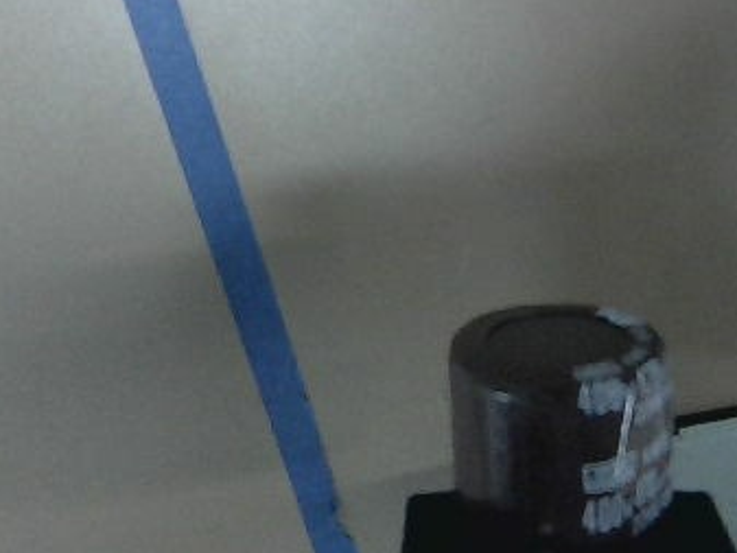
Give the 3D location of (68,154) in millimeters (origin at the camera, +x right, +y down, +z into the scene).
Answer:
(-58, -24, 203)

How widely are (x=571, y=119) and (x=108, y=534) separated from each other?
139 mm

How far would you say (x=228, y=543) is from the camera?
0.783 ft

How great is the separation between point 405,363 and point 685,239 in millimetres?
64

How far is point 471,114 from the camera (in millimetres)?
192

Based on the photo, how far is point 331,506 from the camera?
233 millimetres

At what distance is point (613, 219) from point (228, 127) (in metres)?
0.078

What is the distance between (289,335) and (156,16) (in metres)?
0.070

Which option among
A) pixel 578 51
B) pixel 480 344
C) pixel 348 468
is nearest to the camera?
pixel 480 344

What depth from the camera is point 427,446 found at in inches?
8.82

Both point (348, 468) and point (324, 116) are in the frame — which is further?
point (348, 468)

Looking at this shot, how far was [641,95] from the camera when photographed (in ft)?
0.615

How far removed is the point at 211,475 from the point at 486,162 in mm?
94

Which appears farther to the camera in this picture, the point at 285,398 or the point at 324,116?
the point at 285,398

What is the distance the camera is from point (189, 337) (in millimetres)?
218

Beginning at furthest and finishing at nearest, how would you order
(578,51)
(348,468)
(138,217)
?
1. (348,468)
2. (138,217)
3. (578,51)

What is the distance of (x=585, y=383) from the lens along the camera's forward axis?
0.427ft

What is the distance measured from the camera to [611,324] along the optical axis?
145mm

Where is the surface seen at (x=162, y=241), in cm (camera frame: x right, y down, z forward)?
(-4.1, -0.7, 20.9)

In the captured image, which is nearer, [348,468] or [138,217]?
[138,217]

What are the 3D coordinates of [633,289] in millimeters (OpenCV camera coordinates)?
(54, 3, 204)

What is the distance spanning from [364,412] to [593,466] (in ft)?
0.310

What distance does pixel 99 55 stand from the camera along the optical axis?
0.638ft
